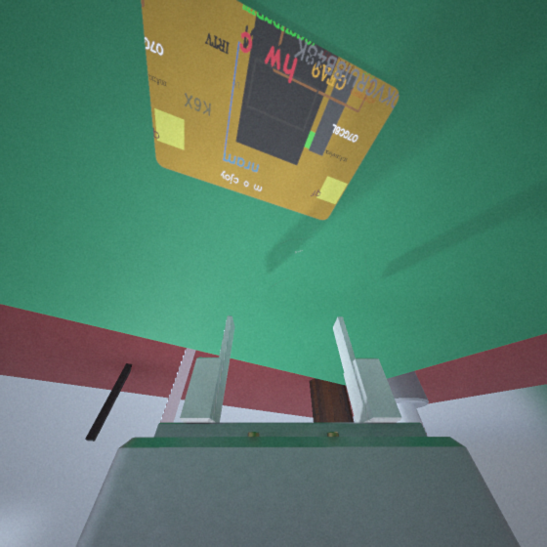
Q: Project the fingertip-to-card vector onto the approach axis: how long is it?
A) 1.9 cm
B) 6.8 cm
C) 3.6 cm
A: A)
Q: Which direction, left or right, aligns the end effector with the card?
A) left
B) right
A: A)
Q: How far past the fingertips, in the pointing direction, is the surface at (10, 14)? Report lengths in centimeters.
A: 2.1 cm
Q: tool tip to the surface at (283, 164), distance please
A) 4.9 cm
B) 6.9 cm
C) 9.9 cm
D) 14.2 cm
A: C)
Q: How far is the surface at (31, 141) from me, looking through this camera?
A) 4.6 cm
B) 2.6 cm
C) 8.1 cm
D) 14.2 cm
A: C)
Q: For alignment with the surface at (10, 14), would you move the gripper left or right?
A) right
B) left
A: B)
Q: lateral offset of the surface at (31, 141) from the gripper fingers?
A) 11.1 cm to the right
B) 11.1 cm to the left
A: B)
